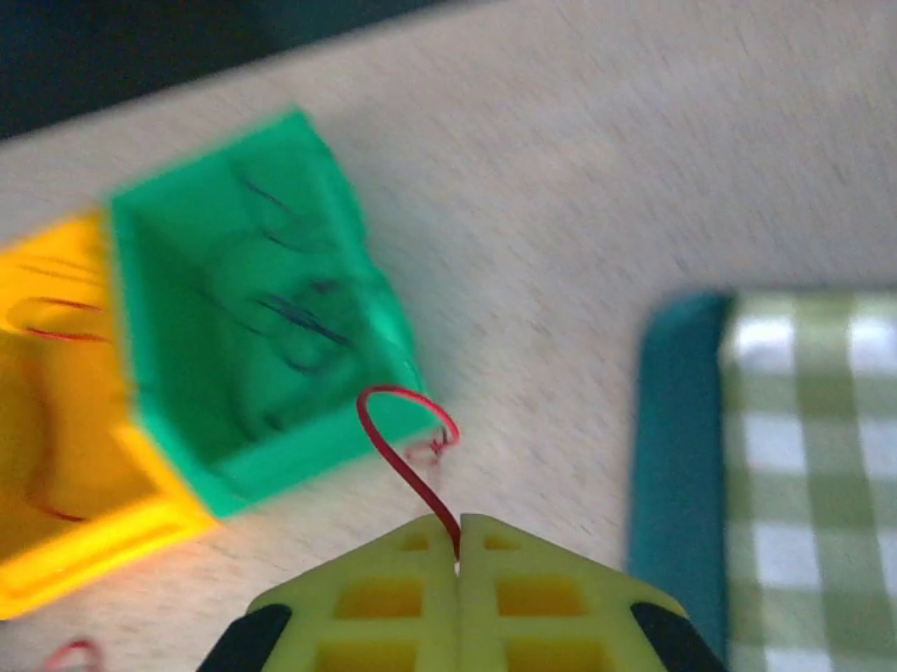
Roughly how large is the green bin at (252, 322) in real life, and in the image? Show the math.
Actual size ≈ 18.1 cm
Edge pixels: (181, 163), (320, 472)
Apparent size = √((320 - 181)² + (472 - 163)²) = 339 px
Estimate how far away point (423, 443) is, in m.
0.291
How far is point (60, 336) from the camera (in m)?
0.352
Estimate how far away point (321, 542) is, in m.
0.282
